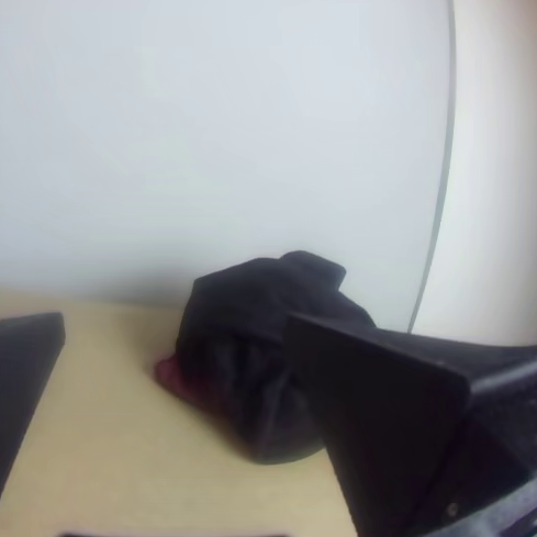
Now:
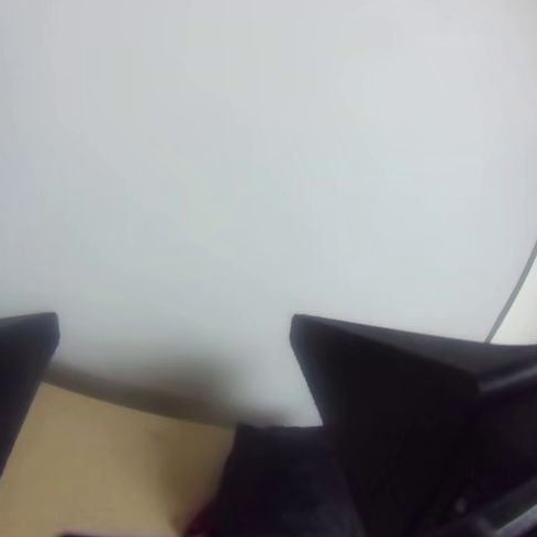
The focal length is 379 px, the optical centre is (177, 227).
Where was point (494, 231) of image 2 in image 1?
[397, 112]
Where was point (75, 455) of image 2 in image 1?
hidden
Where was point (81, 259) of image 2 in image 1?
[52, 191]
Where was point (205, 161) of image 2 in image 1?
[136, 92]
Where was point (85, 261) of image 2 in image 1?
[55, 192]
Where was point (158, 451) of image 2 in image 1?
[129, 325]
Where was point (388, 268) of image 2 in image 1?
[305, 154]
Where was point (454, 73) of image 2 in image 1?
out of view
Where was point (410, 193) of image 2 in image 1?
[303, 89]
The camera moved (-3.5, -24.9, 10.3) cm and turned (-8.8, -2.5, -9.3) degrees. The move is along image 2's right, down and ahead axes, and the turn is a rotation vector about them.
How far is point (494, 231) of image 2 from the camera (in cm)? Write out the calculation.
Same point in image 1: (397, 112)
Lens distortion: too large to triangulate
Depth ≈ 46.6 cm
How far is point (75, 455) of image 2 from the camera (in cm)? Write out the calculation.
Same point in image 1: hidden, so can't triangulate
Depth ≈ 39.8 cm
